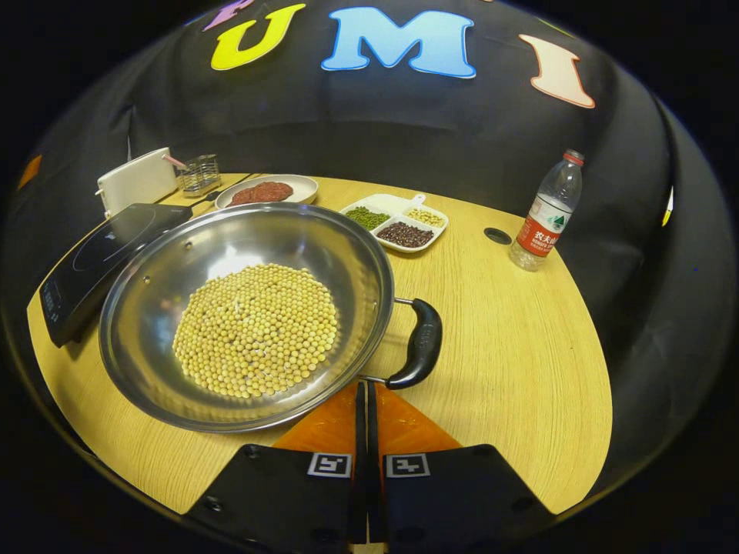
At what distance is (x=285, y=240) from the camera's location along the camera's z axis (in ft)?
0.926

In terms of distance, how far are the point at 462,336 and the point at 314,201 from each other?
1.310 ft

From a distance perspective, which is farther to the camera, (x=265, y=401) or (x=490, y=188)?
(x=490, y=188)

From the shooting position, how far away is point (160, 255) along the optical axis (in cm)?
21.1

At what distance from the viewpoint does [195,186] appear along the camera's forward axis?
453 mm

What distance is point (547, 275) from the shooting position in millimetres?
337

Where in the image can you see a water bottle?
(550, 212)

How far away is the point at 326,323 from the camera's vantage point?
8.96 inches

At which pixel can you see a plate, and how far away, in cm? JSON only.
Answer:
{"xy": [304, 189], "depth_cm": 48.8}

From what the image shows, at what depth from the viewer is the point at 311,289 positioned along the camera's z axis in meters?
0.257

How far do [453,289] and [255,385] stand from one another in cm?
25.3

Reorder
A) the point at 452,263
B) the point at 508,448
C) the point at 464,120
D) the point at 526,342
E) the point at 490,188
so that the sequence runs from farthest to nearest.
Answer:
the point at 490,188 > the point at 464,120 > the point at 452,263 > the point at 526,342 > the point at 508,448

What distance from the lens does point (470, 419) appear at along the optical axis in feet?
0.554

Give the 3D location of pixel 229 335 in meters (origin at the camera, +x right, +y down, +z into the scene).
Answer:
(-0.133, 0.063, 0.203)

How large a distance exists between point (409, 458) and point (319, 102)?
0.701m

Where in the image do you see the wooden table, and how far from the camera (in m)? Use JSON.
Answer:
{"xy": [513, 361], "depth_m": 0.217}

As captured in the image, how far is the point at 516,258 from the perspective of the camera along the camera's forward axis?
347 mm

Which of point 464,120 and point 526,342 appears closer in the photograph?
point 526,342

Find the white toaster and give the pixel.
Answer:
[136,180]

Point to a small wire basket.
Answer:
(199, 174)

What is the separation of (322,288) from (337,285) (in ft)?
0.064

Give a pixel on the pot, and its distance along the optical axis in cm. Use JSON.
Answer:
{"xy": [242, 316], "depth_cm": 22.2}

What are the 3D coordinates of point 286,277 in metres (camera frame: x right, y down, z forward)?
(-0.093, 0.000, 0.267)
